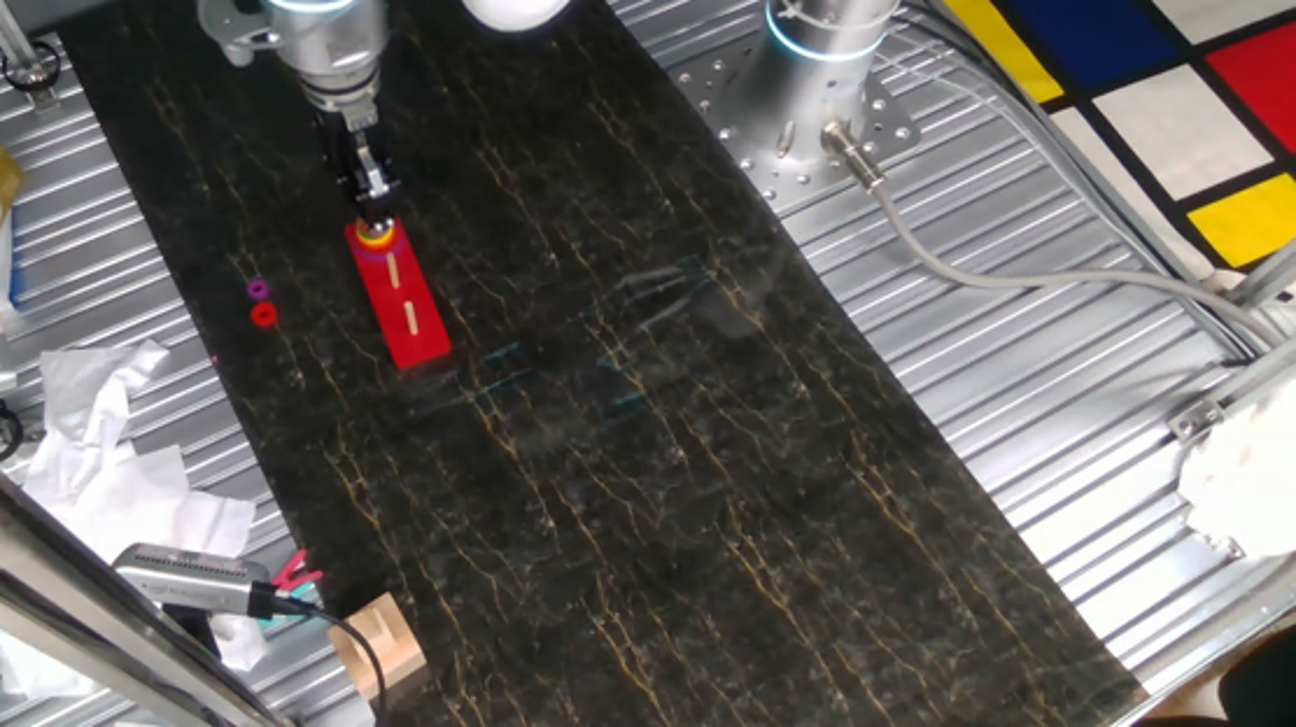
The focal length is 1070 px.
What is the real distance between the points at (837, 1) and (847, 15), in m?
0.020
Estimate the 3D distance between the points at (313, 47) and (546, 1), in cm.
19.9
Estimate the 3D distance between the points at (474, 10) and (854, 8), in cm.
43.6
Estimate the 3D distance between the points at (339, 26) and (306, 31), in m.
0.026
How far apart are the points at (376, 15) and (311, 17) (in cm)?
5.6
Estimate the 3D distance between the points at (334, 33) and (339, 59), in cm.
2.7
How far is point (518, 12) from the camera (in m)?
0.755
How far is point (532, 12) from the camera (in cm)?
76.2
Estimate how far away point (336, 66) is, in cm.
85.9
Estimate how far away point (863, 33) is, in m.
1.049
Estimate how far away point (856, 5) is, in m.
1.011
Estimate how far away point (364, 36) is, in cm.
84.9
